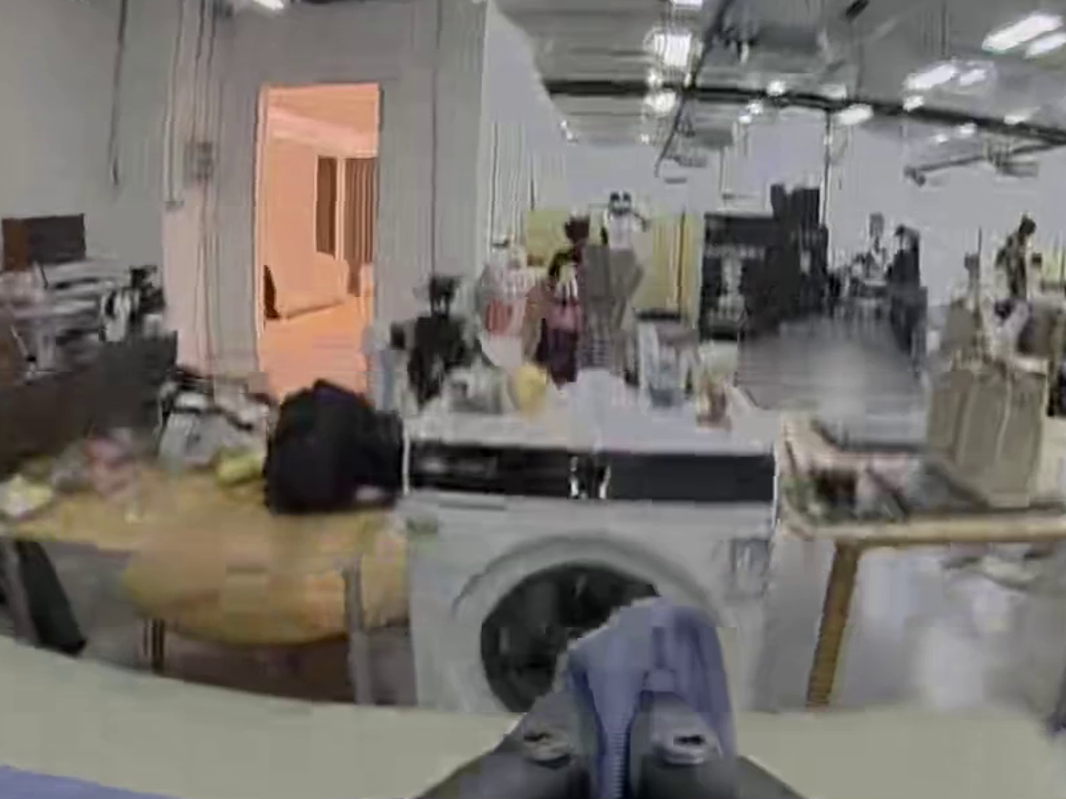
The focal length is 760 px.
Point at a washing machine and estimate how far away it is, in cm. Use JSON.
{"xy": [560, 517], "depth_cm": 116.9}
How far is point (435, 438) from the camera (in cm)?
118.3
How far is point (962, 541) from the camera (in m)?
1.11
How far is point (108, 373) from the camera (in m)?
1.27
